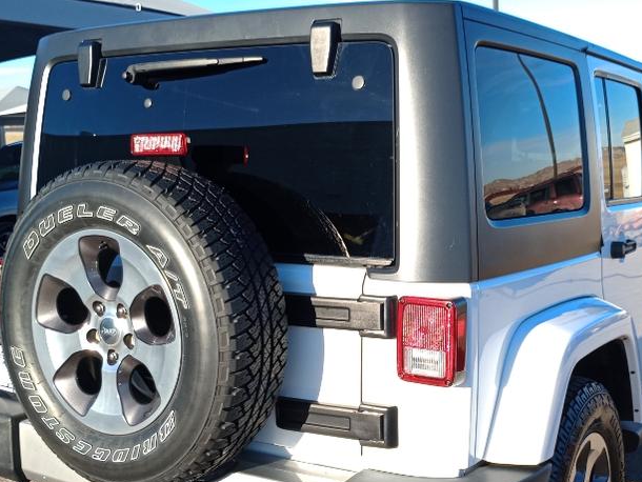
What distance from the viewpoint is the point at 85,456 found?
2516 millimetres

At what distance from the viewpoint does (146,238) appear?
7.55ft

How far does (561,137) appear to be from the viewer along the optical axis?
293 centimetres

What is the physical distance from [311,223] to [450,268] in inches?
17.6

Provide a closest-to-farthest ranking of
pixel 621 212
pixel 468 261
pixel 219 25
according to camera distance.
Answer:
pixel 468 261
pixel 219 25
pixel 621 212

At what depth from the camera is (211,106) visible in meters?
2.73

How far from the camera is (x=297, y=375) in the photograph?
8.22 ft

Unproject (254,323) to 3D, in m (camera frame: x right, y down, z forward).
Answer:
(-0.17, 0.21, 2.28)

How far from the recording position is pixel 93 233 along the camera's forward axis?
2431mm

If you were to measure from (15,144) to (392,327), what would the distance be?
955 centimetres

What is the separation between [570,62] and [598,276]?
756 millimetres

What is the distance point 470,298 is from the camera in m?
2.28

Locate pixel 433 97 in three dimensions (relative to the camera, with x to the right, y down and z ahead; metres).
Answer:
(0.30, -0.38, 2.32)

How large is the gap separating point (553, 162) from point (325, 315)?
38.3 inches

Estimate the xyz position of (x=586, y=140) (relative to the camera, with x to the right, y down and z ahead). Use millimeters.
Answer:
(943, -357, 3072)

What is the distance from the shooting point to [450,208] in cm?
229

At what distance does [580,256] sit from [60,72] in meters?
1.90

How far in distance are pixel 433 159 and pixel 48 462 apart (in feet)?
5.28

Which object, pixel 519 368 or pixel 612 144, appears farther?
pixel 612 144

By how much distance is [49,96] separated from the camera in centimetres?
319

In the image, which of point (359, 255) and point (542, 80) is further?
point (542, 80)

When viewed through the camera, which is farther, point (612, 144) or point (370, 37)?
point (612, 144)

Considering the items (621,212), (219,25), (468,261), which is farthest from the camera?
(621,212)
